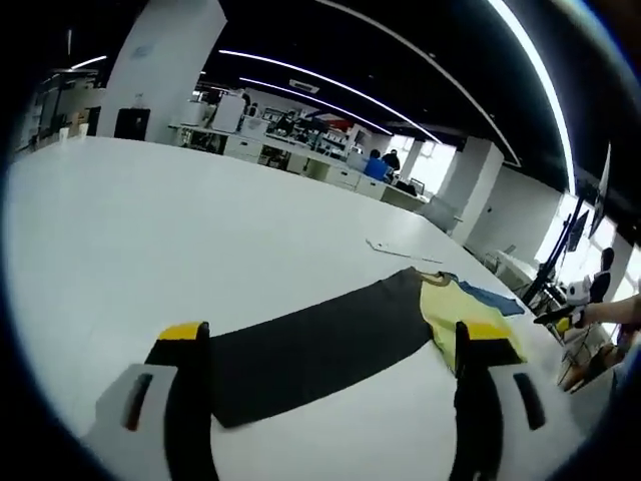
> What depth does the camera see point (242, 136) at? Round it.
188 cm.
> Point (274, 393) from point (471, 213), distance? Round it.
484 cm.
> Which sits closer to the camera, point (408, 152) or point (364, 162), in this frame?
Point (364, 162).
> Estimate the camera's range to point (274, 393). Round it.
14 cm.
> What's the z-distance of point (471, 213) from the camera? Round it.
383 cm.
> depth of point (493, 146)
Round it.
322 cm.
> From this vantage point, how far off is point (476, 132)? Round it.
344 cm.
